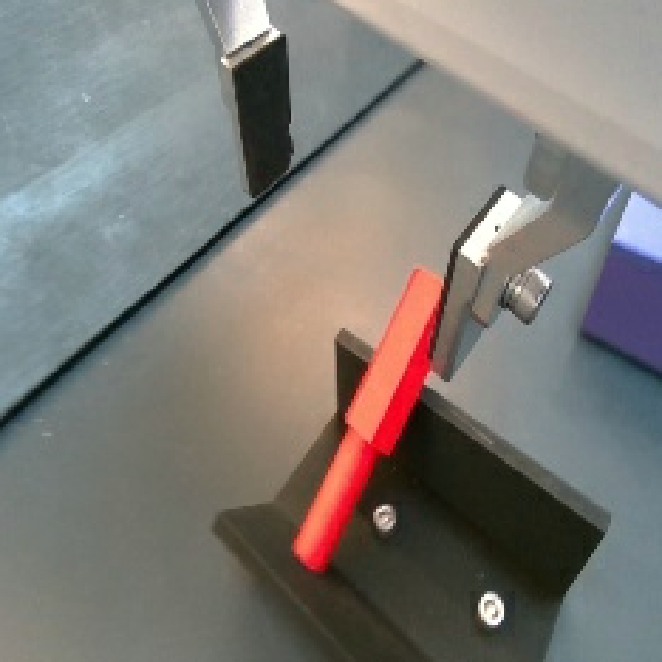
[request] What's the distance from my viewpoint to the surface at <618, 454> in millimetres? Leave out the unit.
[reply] 222
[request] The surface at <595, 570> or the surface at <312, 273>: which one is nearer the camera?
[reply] surface at <595, 570>
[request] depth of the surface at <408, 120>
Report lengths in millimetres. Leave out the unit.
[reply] 422
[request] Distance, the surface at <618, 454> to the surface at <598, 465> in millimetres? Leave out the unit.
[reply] 13
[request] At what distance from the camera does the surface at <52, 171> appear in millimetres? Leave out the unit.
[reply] 273
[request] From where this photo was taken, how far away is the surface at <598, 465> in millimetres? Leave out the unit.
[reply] 220
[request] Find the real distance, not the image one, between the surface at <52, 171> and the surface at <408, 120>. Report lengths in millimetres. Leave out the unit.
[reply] 299
